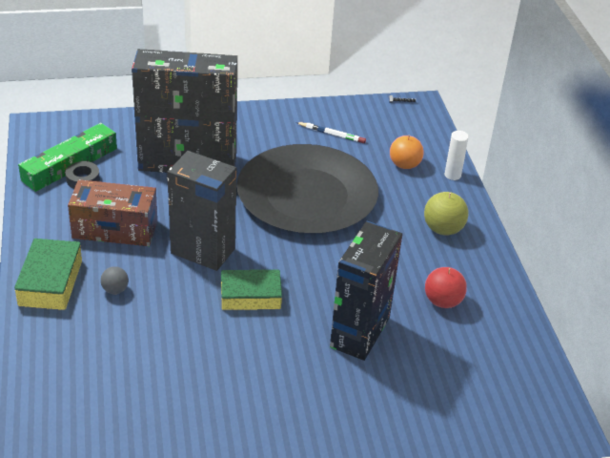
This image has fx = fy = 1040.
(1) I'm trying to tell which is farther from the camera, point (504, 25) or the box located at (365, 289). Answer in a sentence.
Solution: Given point (504, 25) and the box located at (365, 289), the farther one from the lens is point (504, 25).
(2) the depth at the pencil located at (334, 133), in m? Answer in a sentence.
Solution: In camera coordinates, the pencil located at (334, 133) has a depth of 1.96 m.
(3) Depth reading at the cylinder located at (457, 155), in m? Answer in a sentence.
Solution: The cylinder located at (457, 155) is at a depth of 1.84 m.
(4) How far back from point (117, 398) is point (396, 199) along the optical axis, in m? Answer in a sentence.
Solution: Measured from the camera, point (396, 199) sits behind point (117, 398) by 0.37 m.
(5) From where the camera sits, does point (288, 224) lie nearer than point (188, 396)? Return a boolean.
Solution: False
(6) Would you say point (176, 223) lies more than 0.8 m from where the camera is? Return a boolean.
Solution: True
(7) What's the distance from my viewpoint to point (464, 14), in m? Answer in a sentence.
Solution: The range from the camera to point (464, 14) is 4.22 m.
